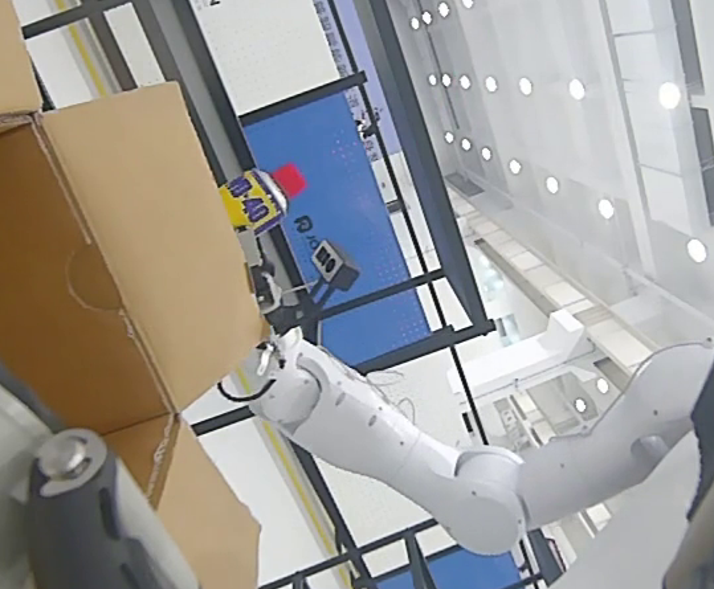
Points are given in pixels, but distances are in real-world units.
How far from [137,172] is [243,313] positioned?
0.496ft

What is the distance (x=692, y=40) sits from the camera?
5255mm

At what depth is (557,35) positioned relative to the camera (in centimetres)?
669.8

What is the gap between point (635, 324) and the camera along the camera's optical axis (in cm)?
669.9

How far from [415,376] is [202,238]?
3247mm

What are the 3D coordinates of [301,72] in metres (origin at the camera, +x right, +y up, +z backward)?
(-0.261, 1.043, -2.993)

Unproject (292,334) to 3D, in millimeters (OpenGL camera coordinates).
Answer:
(-79, -49, -792)

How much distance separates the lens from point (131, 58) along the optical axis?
2916 mm

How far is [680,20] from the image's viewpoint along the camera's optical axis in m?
5.241

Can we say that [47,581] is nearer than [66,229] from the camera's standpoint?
Yes

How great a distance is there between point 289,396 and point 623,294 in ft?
22.816

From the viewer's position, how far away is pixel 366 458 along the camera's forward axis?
824mm

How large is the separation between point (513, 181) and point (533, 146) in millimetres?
499

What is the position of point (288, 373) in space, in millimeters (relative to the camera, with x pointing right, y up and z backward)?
(-83, -97, -792)

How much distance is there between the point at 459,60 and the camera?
7.683m

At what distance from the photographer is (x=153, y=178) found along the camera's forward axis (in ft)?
1.590

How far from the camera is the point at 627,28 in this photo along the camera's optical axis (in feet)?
19.131

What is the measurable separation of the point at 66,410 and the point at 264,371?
319 mm

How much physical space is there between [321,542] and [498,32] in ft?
20.257
